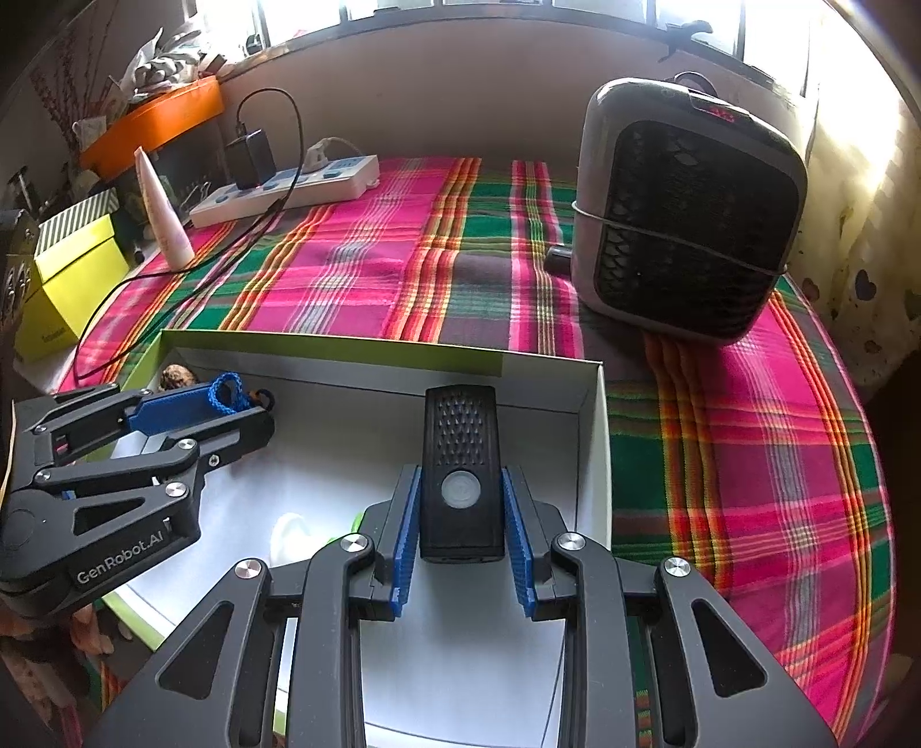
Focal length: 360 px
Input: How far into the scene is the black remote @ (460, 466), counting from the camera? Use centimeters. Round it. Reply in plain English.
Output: In camera coordinates, the black remote @ (460, 466) has a depth of 11 centimeters.
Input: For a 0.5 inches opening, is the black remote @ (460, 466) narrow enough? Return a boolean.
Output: false
